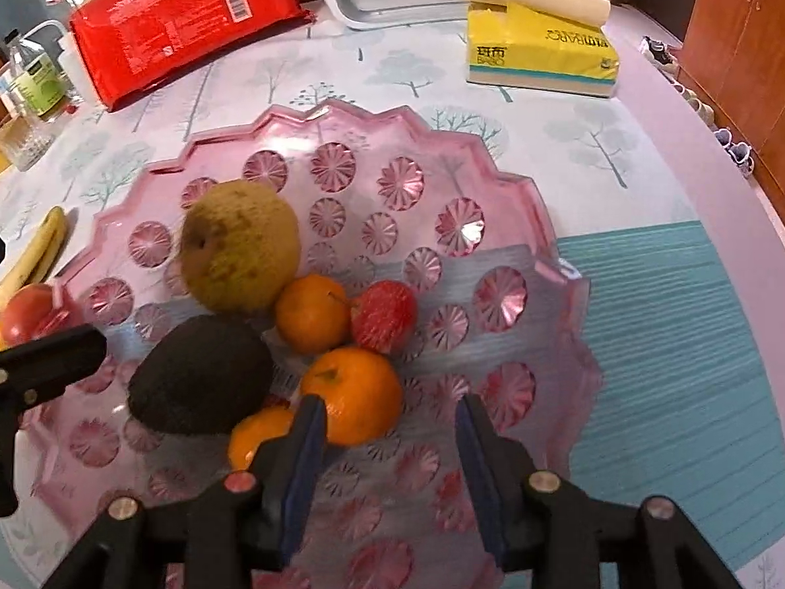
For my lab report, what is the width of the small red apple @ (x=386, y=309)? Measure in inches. 1.2 in.
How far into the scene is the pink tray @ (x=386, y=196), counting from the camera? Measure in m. 0.217 m.
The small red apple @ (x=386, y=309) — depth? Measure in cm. 18.1 cm.
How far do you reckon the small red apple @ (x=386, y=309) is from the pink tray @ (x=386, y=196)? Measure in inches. 2.8 in.
